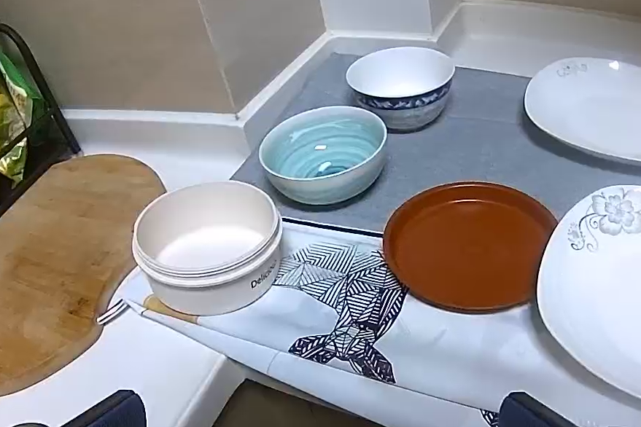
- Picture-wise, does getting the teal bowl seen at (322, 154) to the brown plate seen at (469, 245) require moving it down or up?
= down
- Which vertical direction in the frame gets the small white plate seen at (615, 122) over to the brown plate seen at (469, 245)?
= down
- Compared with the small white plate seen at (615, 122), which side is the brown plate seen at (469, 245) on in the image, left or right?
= left
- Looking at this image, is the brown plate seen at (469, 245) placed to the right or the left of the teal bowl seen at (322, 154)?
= right
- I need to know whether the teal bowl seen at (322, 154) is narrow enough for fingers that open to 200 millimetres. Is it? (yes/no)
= Yes.
